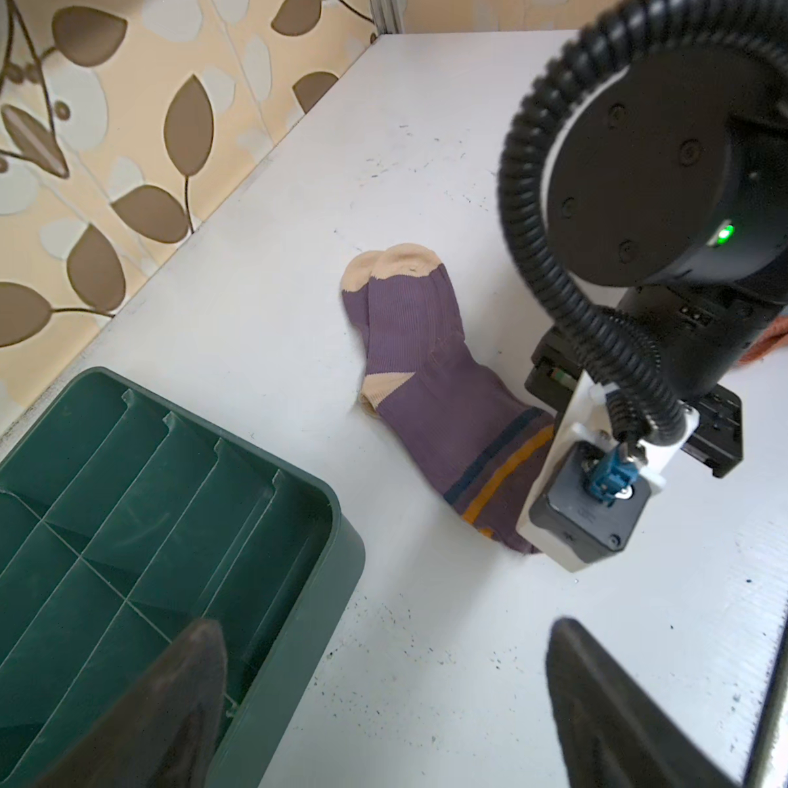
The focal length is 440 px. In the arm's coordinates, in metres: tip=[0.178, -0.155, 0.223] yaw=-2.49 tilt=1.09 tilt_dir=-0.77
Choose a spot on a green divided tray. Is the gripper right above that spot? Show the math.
Green divided tray: at (135, 523)
Where the gripper would land: (481, 694)
Offset right in the picture ≈ -0.249 m
Offset up in the picture ≈ 0.109 m
Picture right, in the arm's axes = (cos(yaw), sin(yaw)) = (cos(-2.49), sin(-2.49)) = (-0.795, -0.606)
Picture up, in the arm's axes = (-sin(yaw), cos(yaw)) = (0.606, -0.795)
Move = offset right × picture right + offset up × picture up = -0.249 × (-0.795, -0.606) + 0.109 × (0.606, -0.795) = (0.264, 0.064) m
Goal = tip + move = (0.178, -0.155) + (0.264, 0.064) = (0.442, -0.091) m
Length of the move = √(0.264² + 0.064²) = 0.272 m
Lined up (within 0.02 m)? 0.272 ≥ 0.02, so no
